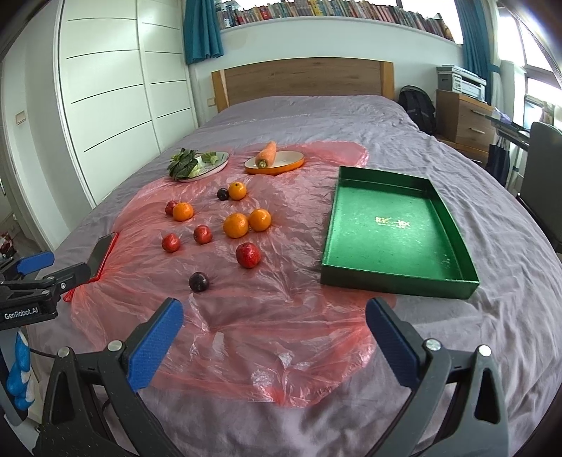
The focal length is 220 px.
Q: For a two-finger grasp, how wide is the red apple located at x=248, y=256? Roughly is fine.
A: Approx. 35 millimetres.
Q: How far from the camera would you say the carrot is? Roughly is fine.
A: Approx. 544 millimetres.
Q: what depth is the green tray at
Roughly is fine.
A: Approx. 302 millimetres.
Q: how far away is the red apple located at x=248, y=256 from the camera in this shot
Roughly is fine.
A: Approx. 289 millimetres.
